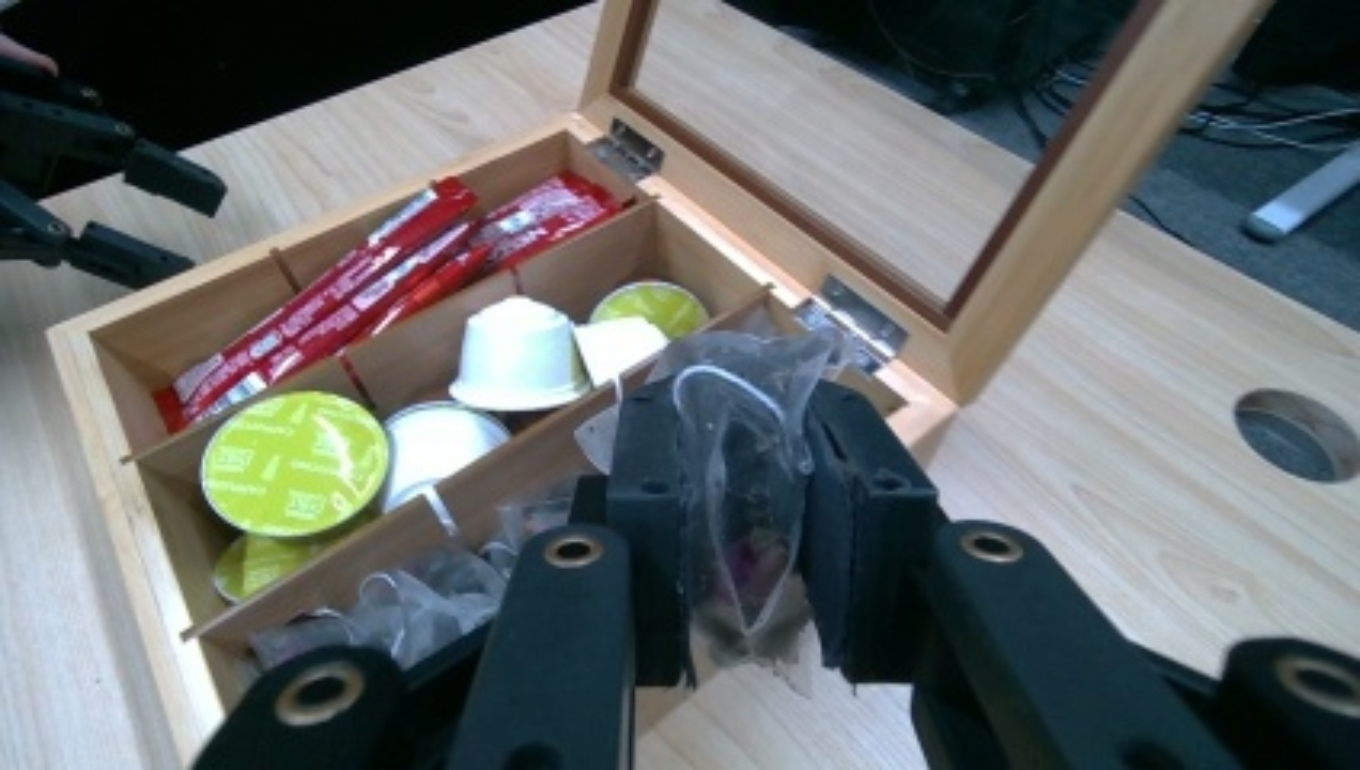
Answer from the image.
need distance the lid @ <951, 232> to the cup @ <521, 376>
Options: 0.65 metres | 0.16 metres | 0.08 metres | 0.32 metres
0.16 metres
What's the grasp width for the cup @ <521, 376>?
Options: 0.04 metres | 0.06 metres
0.04 metres
